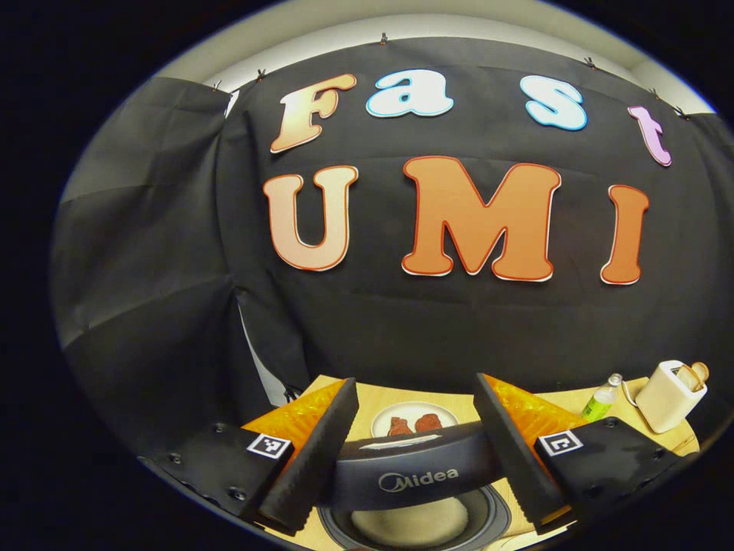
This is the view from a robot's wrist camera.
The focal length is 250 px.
Say the depth of point column 308, row 106.
A) 22.9 centimeters
B) 59.3 centimeters
C) 36.9 centimeters
B
Say the depth of point column 518, row 409.
A) 8.5 centimeters
B) 5.5 centimeters
A
Say the depth of point column 287, row 446.
A) 3.2 centimeters
B) 6.8 centimeters
B
